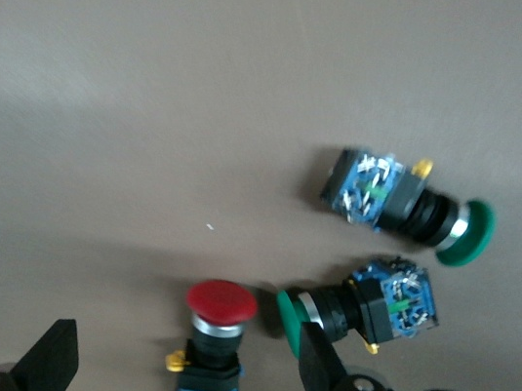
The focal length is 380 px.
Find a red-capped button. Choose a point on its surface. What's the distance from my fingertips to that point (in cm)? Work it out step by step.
Where the fingertips would meet: pixel (189, 344), depth ≈ 16.4 cm
Red-capped button: pixel (217, 304), depth ≈ 20.0 cm
Ahead = object depth - fingertip depth = 20.0 - 16.4 = 3.6 cm
Right of the fingertips ≈ 1.3 cm
Down from the fingertips ≈ -0.7 cm
Distance = √(ahead² + right² + down²) = √(3.6² + 1.3² + (-0.7)²) = 3.9 cm
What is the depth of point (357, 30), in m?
0.20
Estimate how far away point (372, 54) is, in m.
0.20
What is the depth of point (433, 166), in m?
0.21
